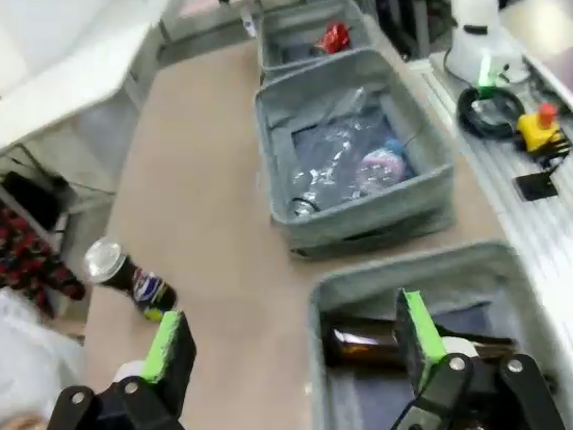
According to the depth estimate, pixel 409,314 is 126 millimeters from the camera.
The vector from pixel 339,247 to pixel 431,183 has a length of 137 millimeters.
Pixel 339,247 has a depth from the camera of 457 millimeters.
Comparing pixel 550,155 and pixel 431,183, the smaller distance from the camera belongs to pixel 431,183.
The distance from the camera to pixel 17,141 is 1034 millimeters.
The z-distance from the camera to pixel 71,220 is 2067 millimeters.
